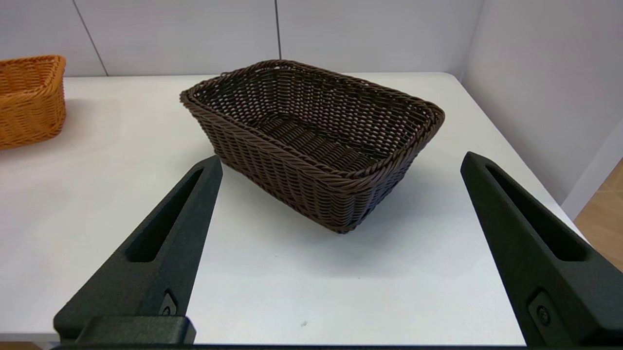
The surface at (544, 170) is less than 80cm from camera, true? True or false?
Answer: True.
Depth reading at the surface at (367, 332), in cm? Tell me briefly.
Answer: 25.6cm.
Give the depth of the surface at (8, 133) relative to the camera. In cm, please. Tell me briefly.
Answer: The depth is 47.7cm.
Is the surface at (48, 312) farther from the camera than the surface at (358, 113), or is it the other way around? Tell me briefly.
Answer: The surface at (358, 113) lies farther out.
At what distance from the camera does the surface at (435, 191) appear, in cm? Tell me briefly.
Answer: Roughly 39.0cm.
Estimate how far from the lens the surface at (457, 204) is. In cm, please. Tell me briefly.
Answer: 37.2cm.
